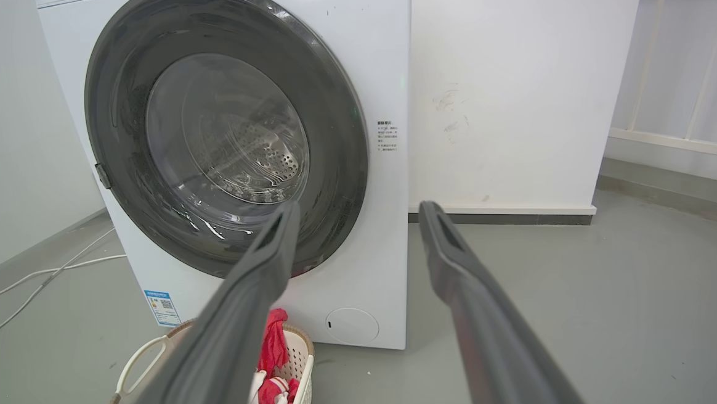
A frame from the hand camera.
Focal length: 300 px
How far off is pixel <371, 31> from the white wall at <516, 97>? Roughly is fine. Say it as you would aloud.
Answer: seventy-three centimetres
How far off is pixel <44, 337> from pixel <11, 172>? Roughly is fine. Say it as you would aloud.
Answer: sixty centimetres
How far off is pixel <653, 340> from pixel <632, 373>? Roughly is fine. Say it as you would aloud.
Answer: thirteen centimetres
